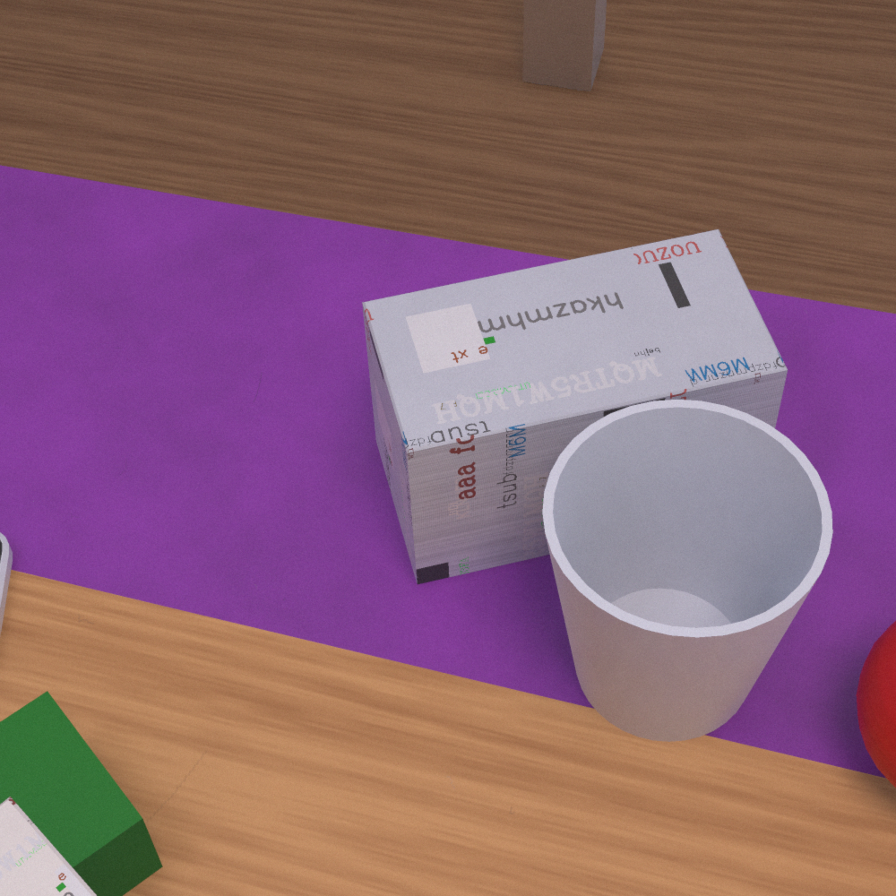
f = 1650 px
Operator: What's the depth to the cup at (682, 557)?
Robot: 54.8cm
Operator: Checking: how far is the point at (587, 249) from my camera right now?
Robot: 171.0cm
Operator: Find the real distance, not the image one, between the cup at (682, 557) and the box at (546, 379).
Robot: 7.9cm
